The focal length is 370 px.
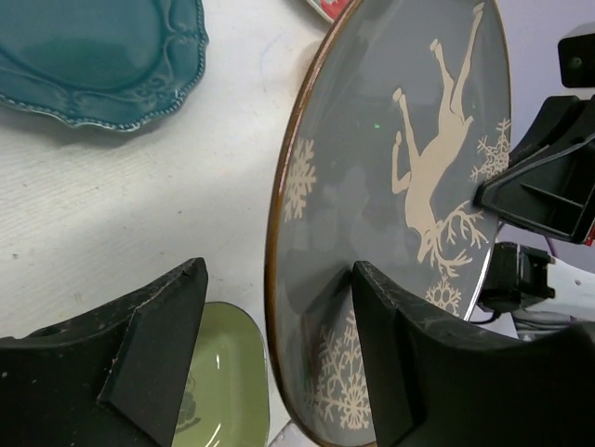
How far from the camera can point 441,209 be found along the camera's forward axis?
20.8cm

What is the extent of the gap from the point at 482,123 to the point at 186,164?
0.748 feet

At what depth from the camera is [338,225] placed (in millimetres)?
135

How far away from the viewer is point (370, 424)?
155mm

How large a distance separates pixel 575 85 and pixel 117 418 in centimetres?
36.4

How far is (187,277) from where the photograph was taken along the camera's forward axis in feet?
0.42

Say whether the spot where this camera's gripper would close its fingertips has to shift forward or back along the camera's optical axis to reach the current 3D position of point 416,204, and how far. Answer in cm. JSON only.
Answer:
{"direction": "forward", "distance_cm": 3.7}

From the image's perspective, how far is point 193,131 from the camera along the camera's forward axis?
1.067 ft

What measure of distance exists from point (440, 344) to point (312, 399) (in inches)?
3.10

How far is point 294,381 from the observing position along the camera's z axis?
0.380 ft

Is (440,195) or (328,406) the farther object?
(440,195)

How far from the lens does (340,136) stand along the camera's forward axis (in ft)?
0.41

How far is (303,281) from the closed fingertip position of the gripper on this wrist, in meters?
0.03

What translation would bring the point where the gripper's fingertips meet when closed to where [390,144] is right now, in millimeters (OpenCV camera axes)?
(48, -52, 7)

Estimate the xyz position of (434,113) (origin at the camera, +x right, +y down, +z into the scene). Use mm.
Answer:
(69, -55, 175)

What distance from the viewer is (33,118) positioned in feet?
0.80

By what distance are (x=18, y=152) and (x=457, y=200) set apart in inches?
11.08

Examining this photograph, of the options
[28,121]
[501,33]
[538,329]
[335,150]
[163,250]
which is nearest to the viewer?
[335,150]

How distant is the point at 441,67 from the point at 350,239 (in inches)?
3.66

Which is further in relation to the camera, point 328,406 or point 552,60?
point 552,60

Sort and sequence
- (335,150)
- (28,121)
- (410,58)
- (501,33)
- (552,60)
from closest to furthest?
(335,150), (410,58), (501,33), (28,121), (552,60)

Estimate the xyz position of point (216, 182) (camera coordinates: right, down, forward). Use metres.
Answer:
(-0.068, -0.040, 0.334)

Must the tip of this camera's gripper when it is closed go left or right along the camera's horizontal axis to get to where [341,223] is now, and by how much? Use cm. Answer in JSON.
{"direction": "right", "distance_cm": 2.4}

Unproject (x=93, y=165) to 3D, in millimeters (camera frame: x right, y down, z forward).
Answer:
(-144, -45, 266)

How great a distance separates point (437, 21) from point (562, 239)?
18.7cm

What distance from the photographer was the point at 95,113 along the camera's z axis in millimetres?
251

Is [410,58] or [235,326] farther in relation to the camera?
[235,326]
